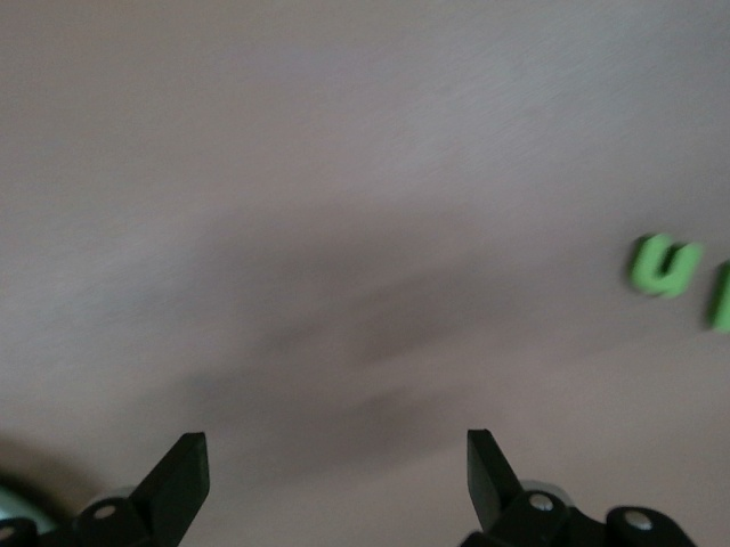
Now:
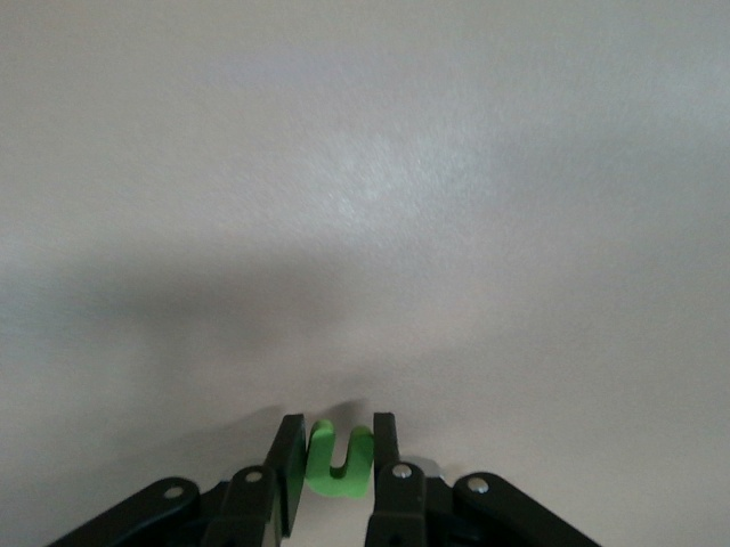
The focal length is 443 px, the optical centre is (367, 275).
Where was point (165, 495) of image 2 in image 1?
on the gripper
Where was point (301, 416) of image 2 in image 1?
on the gripper
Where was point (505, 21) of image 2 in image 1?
out of view
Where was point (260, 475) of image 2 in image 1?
on the gripper
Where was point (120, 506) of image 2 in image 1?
on the gripper
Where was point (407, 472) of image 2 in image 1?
on the gripper
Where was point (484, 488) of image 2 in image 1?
on the gripper
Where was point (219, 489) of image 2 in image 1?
on the gripper
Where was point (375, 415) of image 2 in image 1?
on the gripper
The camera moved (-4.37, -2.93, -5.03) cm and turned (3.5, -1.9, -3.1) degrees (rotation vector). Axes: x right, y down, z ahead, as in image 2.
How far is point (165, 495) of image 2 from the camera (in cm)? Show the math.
Match in image 1: it moves with the camera, so can't triangulate
Estimated depth ≈ 10.6 cm
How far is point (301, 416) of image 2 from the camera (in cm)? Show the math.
Match in image 1: it moves with the camera, so can't triangulate
Estimated depth ≈ 15.7 cm
